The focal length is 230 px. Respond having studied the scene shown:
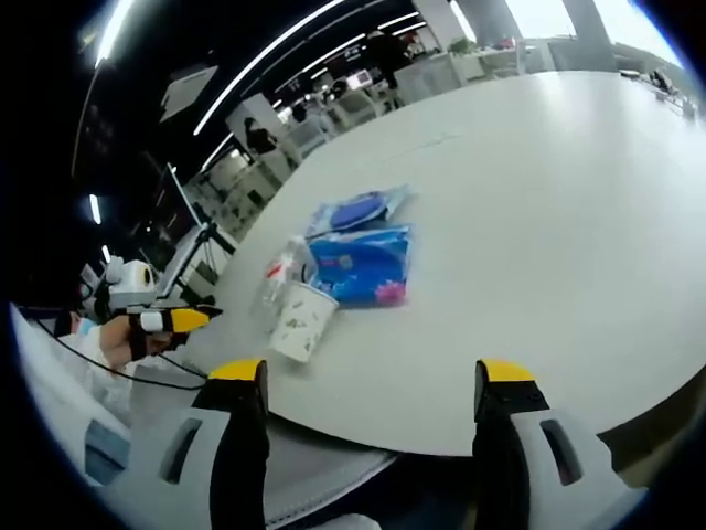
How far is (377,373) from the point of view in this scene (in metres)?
0.205

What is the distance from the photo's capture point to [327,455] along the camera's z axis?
16.5 cm

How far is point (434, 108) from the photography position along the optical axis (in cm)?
69.2

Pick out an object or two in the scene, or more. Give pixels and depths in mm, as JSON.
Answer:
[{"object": "blue patterned packet", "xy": [360, 265], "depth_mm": 275}]

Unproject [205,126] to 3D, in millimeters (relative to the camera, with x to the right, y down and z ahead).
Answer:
(-3626, -2961, 3715)

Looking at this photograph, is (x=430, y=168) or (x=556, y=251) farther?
(x=430, y=168)

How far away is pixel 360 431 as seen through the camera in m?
0.170

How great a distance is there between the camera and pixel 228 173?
4282mm

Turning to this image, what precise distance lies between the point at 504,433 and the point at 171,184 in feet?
2.787

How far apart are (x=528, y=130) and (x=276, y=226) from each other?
0.676 metres

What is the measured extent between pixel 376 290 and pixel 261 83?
5555 mm

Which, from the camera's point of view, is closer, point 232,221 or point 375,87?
point 375,87

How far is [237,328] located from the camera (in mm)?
386

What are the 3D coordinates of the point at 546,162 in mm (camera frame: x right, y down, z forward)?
(281, -147, 260)

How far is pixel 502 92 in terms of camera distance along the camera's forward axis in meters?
0.549

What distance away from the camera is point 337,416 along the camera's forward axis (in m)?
0.190

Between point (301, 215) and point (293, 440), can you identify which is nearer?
point (293, 440)

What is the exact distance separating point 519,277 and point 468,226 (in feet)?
0.328
